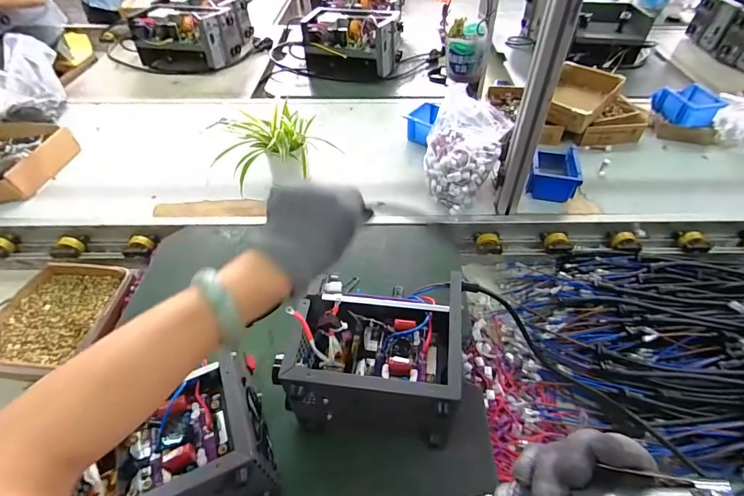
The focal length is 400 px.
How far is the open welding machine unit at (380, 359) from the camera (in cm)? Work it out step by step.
Edges: (274, 359), (463, 359)
True span ≈ 26.0 cm
Apparent span = 463 - 274 = 189 px
Depth = focal length · true span / apparent span = 400 · 26.0 / 189 = 55.0 cm
